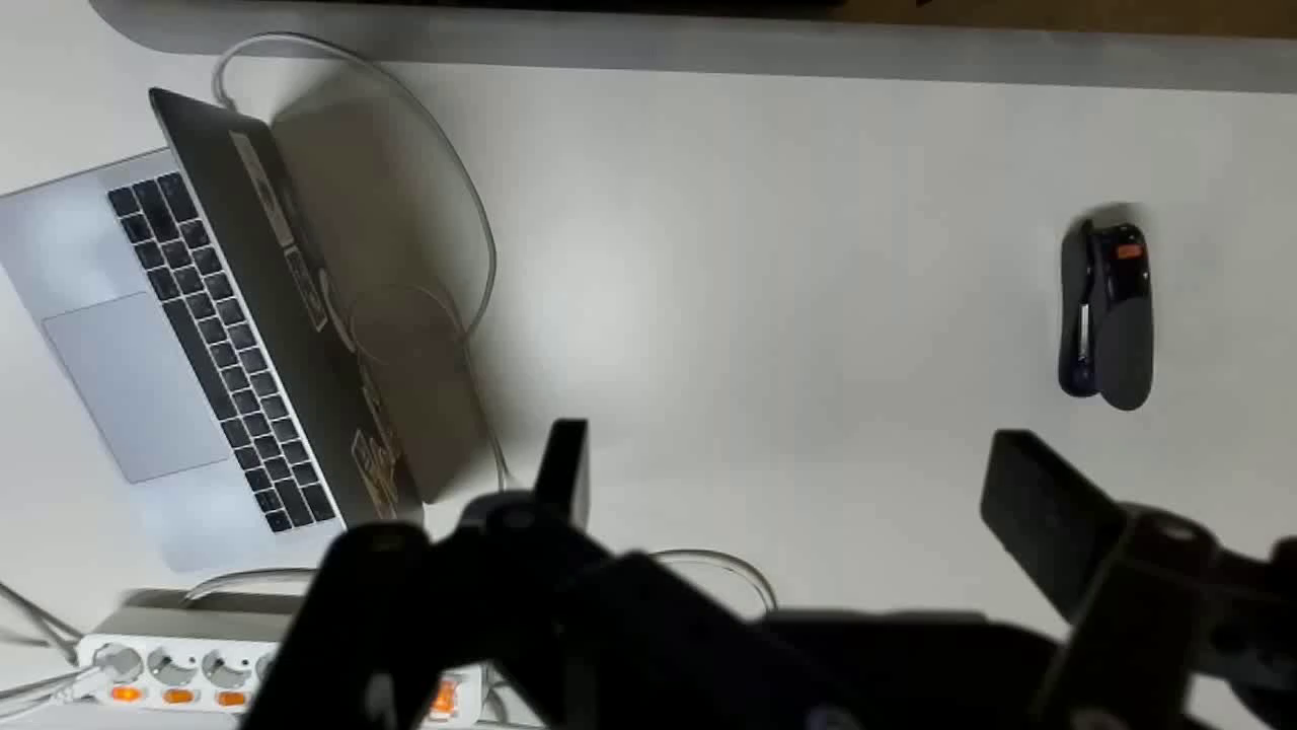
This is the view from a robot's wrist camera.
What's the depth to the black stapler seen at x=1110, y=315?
50 centimetres.

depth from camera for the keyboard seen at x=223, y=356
54 centimetres.

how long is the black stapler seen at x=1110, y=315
12 centimetres.

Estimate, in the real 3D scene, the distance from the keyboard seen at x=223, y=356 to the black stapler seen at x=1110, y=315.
62 centimetres.

